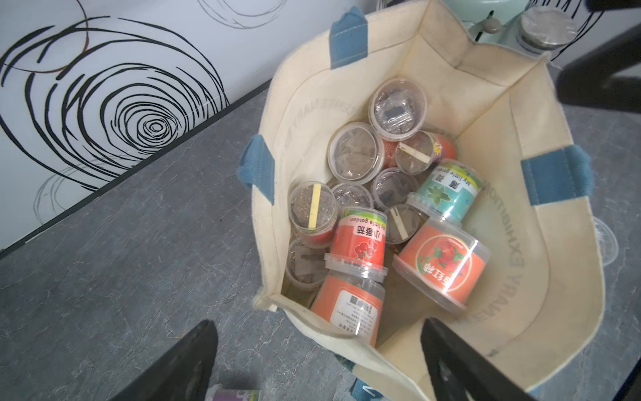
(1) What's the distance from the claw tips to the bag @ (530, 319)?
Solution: 194 millimeters from the fingertips.
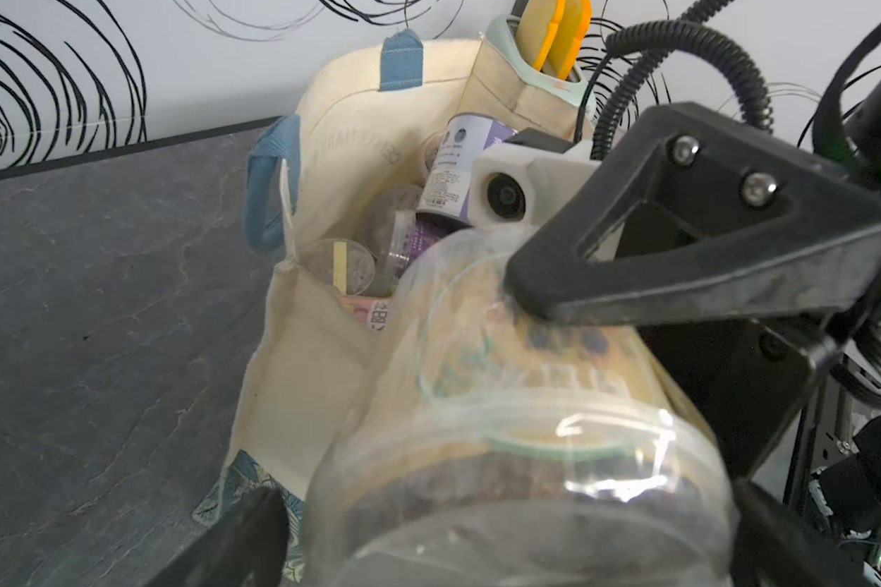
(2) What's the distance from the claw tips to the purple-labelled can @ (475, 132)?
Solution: 300 millimeters from the fingertips.
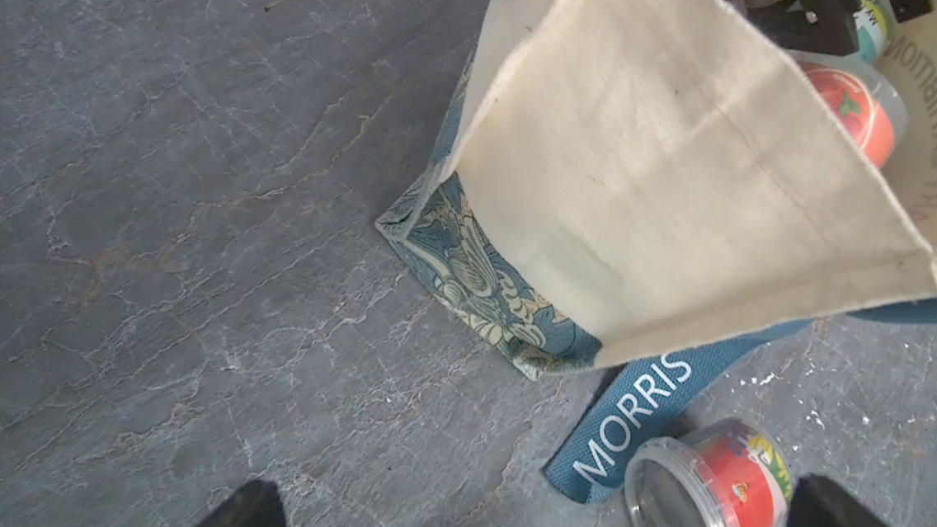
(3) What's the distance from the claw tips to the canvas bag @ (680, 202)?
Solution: 102 millimeters from the fingertips.
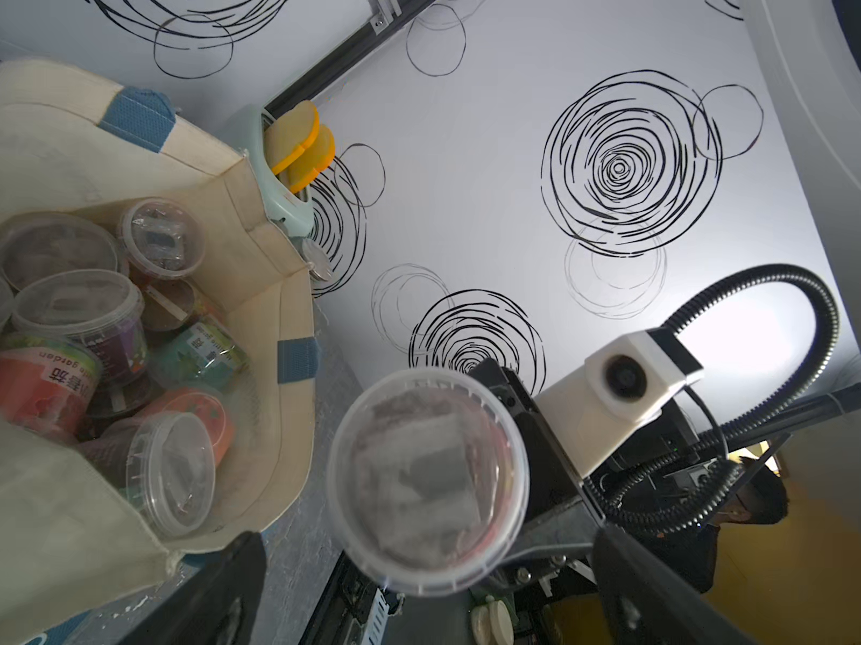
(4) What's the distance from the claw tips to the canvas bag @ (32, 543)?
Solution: 161 millimeters from the fingertips.
